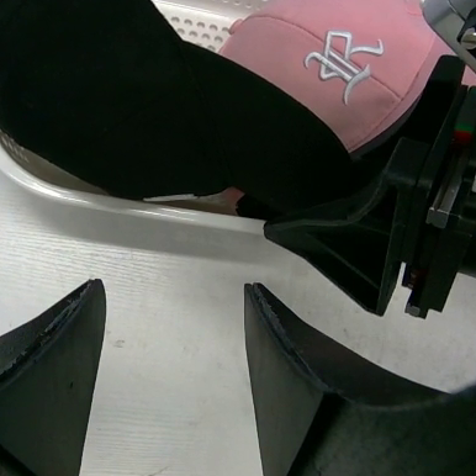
1. If one person said the dark hat at 147,115 is left of the pink hat at 349,45 and another said the pink hat at 349,45 is left of the dark hat at 147,115, which claim would be wrong, the first claim or the second claim?
the second claim
2. Suppose the dark hat at 147,115 is rotated so it points at the pink hat at 349,45. Does it then point left or right in the camera's view?
right
